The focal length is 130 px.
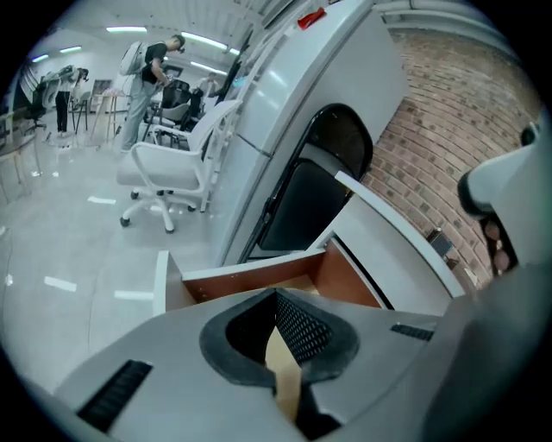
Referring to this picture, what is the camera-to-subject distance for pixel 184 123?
165.5 cm

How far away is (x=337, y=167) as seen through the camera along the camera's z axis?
20.22 inches

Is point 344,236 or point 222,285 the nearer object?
point 222,285

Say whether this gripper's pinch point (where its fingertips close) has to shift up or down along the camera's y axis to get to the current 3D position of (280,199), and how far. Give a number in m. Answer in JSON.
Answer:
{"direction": "up", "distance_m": 0.134}

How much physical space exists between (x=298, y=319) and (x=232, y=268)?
5.52 inches

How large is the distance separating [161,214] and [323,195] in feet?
3.61

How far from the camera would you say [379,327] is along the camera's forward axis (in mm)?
42

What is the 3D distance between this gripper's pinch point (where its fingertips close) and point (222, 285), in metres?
0.14

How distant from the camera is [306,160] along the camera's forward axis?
429 mm

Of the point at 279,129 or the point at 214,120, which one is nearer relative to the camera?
the point at 279,129

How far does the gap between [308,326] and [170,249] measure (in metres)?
0.91

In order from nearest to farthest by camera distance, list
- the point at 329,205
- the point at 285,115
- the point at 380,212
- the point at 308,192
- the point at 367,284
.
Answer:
the point at 380,212, the point at 367,284, the point at 285,115, the point at 308,192, the point at 329,205

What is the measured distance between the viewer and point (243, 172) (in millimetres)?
460

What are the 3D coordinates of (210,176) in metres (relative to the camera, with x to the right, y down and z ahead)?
(-0.499, -0.352, 0.908)

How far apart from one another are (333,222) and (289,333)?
214 millimetres

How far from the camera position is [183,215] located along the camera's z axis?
2.986 feet

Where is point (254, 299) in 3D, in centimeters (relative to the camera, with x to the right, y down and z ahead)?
(-1.5, 5.4, 8.5)

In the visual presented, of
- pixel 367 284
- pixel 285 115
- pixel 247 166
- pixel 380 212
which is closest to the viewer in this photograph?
pixel 380 212

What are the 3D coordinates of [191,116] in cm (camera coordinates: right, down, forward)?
(-141.2, -175.5, 158.6)

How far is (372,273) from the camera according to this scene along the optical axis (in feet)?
0.58

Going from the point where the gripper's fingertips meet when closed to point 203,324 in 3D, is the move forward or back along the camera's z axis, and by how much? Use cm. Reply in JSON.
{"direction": "back", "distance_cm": 6.1}

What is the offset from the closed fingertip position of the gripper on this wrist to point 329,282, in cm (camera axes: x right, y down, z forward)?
(11.3, 8.3, 15.9)

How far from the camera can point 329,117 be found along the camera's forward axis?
335mm

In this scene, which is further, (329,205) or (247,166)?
(329,205)

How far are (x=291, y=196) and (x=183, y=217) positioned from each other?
0.89 meters

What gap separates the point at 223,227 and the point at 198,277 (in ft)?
1.50

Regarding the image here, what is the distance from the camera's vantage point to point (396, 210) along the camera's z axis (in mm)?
529
